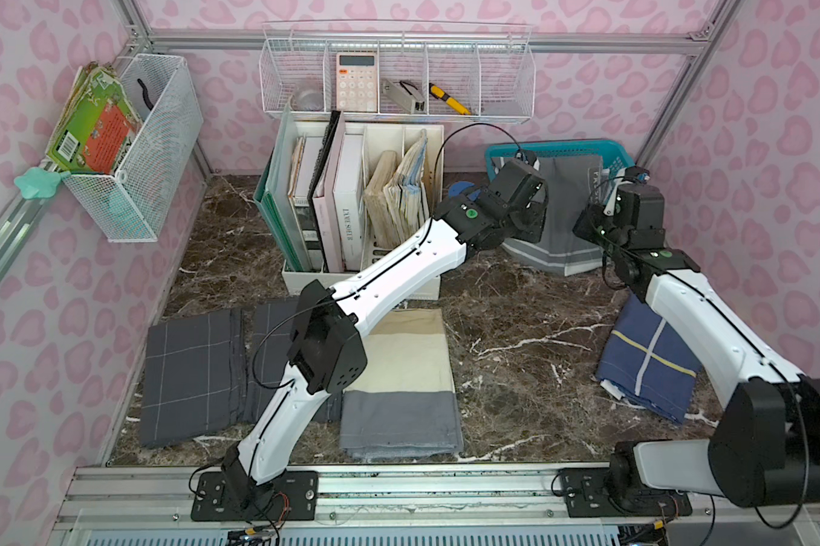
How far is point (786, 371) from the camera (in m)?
0.444
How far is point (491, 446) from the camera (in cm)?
80.0
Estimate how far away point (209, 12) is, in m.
0.938
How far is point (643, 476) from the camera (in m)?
0.630
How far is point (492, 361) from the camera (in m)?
0.899
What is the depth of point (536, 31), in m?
0.978
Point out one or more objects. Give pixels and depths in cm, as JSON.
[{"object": "cream and grey folded pillowcase", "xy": [404, 406], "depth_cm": 83.0}, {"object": "pink calculator", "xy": [357, 89], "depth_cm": 96.6}, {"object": "grey stapler", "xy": [403, 91], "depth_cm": 100.9}, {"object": "mint green clip", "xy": [34, 186], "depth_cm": 63.2}, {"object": "green folder", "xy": [271, 199], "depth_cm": 77.1}, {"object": "white book", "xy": [348, 191], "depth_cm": 83.3}]
